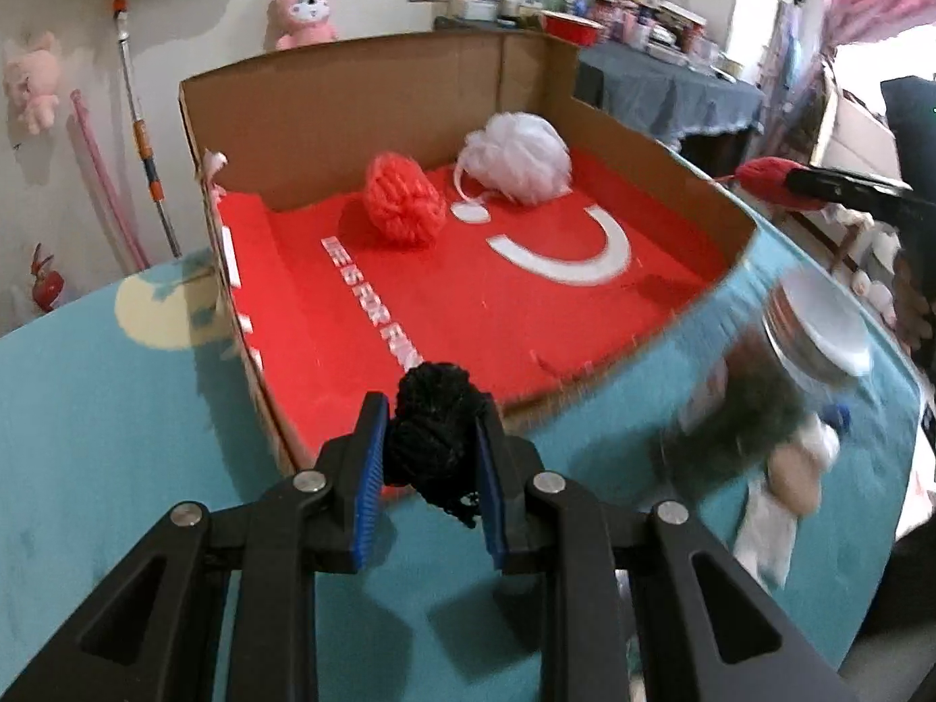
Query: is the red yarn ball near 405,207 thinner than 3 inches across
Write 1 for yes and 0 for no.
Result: 1
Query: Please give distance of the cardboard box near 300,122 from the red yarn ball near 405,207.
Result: 4.4 inches
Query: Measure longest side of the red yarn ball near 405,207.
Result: 3.0 inches
